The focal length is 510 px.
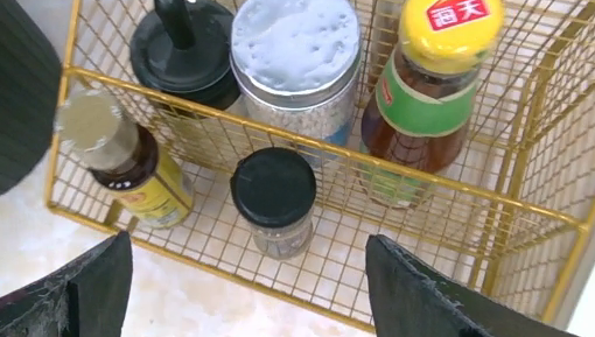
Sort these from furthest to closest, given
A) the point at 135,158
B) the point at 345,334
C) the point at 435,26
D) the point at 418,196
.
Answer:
the point at 345,334 → the point at 418,196 → the point at 135,158 → the point at 435,26

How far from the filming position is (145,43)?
0.844 feet

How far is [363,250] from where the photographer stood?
0.371 m

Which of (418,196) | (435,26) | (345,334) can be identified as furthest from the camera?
(345,334)

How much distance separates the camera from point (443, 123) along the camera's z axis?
0.210m

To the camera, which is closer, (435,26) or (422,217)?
(435,26)

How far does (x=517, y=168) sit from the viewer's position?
0.342 meters

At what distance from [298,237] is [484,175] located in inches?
6.59

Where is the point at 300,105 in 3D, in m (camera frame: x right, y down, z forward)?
(0.001, -0.027, 0.217)

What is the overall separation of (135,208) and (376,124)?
0.137m

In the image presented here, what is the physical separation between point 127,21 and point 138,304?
0.245m

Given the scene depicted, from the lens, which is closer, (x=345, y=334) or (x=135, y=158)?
(x=135, y=158)

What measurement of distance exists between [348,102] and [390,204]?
106 mm

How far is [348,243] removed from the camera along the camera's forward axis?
0.373 metres

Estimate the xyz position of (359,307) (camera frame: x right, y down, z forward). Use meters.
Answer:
(0.044, 0.098, 0.360)

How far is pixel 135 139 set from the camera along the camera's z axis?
0.737 feet

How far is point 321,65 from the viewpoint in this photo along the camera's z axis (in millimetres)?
210

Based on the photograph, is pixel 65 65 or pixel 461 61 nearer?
pixel 461 61

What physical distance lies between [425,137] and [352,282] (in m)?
0.175

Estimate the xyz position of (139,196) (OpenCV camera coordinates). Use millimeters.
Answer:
(-83, 15, 259)

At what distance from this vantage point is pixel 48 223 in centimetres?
39.2

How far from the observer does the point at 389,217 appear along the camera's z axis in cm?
37.2

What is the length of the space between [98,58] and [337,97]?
291mm
